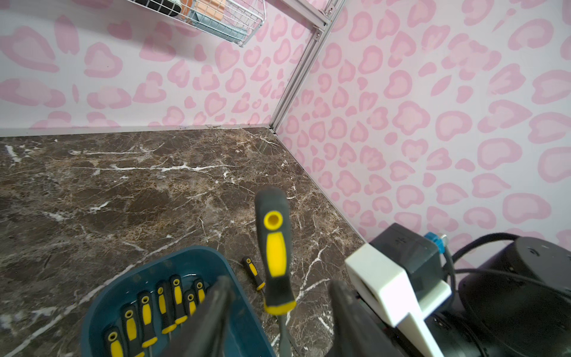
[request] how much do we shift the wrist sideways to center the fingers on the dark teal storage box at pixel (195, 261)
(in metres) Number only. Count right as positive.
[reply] -0.132
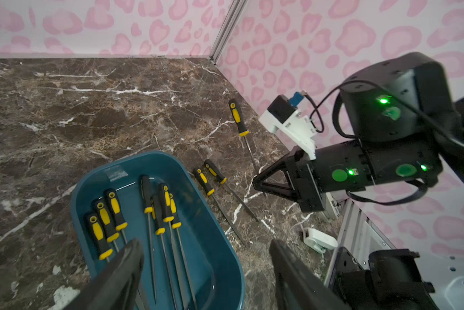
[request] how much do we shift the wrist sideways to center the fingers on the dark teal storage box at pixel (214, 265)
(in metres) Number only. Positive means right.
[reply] 0.014
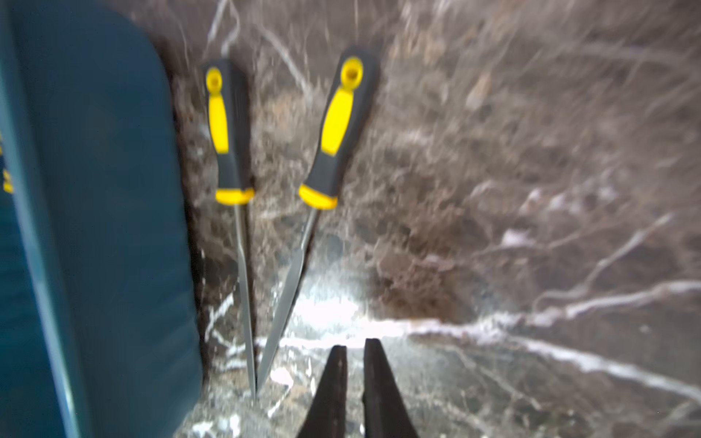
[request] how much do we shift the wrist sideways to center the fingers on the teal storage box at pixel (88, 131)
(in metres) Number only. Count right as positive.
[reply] -0.092
